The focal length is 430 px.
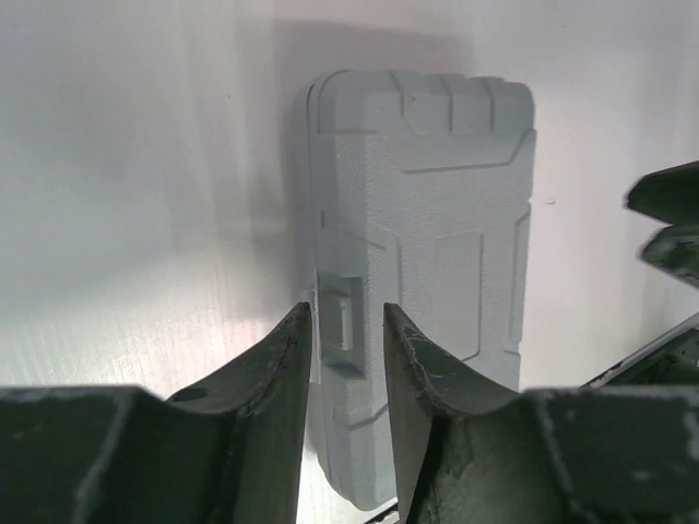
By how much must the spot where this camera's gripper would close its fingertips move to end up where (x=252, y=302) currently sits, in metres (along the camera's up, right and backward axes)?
(0.000, -0.043, -0.043)

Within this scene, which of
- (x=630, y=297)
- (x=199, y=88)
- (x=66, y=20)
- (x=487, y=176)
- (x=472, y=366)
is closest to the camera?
(x=66, y=20)

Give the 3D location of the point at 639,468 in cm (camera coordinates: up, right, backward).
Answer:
(-1.5, 2.1, -3.1)

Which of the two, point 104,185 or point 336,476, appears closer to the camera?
point 104,185

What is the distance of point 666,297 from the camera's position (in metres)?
0.449

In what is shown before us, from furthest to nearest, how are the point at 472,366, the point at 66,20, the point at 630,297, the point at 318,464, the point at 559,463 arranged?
1. the point at 630,297
2. the point at 318,464
3. the point at 472,366
4. the point at 66,20
5. the point at 559,463

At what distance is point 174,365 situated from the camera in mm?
178

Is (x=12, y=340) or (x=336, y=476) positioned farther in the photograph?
(x=336, y=476)

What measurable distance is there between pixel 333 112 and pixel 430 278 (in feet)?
0.262

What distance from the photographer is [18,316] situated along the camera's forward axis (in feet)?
0.475

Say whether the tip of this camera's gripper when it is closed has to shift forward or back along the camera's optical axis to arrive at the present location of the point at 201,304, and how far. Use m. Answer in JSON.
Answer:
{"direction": "forward", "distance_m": 0.030}

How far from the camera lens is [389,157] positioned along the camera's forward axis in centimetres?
15.9

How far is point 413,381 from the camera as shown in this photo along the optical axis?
0.269ft

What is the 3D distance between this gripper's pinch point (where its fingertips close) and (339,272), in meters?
0.024

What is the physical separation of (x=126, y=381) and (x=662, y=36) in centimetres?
44.6

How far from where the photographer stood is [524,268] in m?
0.222

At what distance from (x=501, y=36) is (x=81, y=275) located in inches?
9.72

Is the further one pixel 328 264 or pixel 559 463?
pixel 328 264

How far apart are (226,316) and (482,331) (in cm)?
12.2

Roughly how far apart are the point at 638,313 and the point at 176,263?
43.5cm

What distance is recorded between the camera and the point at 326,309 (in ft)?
0.575

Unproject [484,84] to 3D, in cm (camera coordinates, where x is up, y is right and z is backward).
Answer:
(7.8, 5.7, -18.4)

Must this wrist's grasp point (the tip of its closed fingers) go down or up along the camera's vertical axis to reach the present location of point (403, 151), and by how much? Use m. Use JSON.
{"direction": "up", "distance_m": 0.061}

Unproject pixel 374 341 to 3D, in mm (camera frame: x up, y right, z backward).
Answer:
(-32, 9, -174)

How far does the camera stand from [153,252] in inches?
6.49

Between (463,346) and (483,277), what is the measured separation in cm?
3.5

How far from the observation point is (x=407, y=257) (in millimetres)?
174
